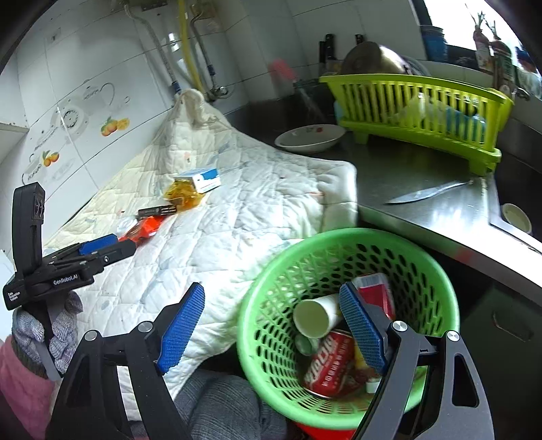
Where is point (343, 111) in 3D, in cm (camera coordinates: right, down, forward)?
(17.6, -28.7, 42.2)

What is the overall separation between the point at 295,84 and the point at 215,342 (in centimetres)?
74.9

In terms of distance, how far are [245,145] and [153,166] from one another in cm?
29.0

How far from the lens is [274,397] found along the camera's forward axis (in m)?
0.160

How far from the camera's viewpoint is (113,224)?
0.503 m

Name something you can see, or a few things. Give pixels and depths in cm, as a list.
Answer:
- bare steel desk (423, 206): 24.8 cm
- red packet (373, 291): 26.8 cm
- lime slatted plastic dish rack (417, 112): 28.5 cm
- round green perforated plastic basket (271, 288): 29.1 cm
- shallow white ceramic bowl (308, 137): 53.8 cm
- white paper cup (315, 316): 30.8 cm

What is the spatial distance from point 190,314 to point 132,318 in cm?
22.3

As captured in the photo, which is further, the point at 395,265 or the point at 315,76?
the point at 315,76

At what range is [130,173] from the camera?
0.523 metres

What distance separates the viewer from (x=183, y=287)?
25.6cm

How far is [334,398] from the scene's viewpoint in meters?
0.239

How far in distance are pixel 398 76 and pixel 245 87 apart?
2.028 ft

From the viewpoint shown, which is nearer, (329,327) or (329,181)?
(329,327)

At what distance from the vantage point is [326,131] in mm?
526

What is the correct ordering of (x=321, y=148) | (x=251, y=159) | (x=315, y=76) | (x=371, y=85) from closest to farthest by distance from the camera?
(x=371, y=85)
(x=321, y=148)
(x=251, y=159)
(x=315, y=76)

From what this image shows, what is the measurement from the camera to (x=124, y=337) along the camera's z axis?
0.063m

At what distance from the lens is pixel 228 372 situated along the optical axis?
1.142 feet

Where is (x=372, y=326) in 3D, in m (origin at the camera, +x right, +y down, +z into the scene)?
(0.044, 0.041, 0.075)
